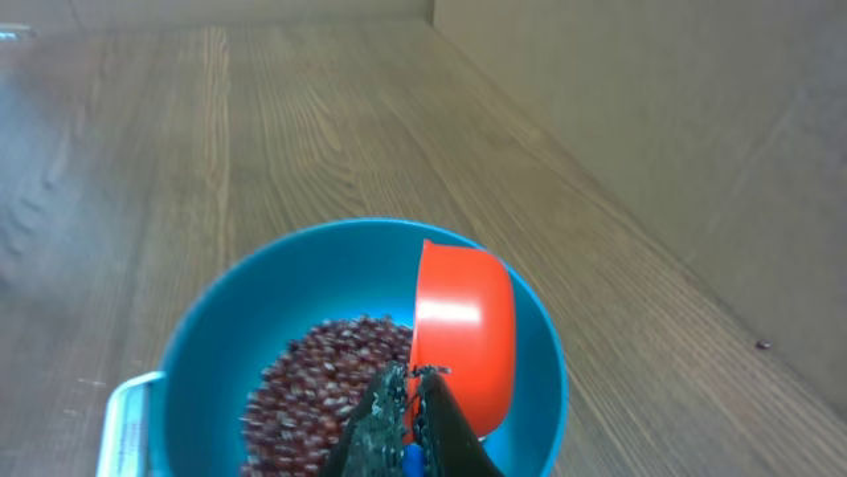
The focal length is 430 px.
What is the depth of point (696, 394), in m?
0.28
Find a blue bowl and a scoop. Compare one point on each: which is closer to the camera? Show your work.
Blue bowl: at (336, 270), depth ≈ 25.2 cm
Scoop: at (463, 335), depth ≈ 11.7 cm
Depths: 11.7 < 25.2
Closer: scoop
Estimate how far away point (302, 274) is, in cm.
24.2
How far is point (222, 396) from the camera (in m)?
0.20
